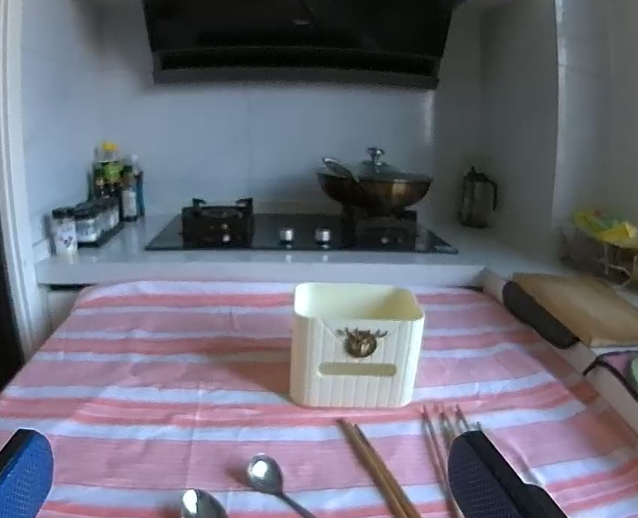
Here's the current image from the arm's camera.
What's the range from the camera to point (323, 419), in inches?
approximately 21.7 inches
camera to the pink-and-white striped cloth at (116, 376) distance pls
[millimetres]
approximately 609 millimetres
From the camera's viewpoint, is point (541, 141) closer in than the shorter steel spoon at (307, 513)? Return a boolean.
false
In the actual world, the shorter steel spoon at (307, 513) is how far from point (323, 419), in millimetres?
approximately 159 millimetres
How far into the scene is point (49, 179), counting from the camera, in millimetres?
approximately 999 millimetres
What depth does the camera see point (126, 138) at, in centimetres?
approximately 141.8 centimetres
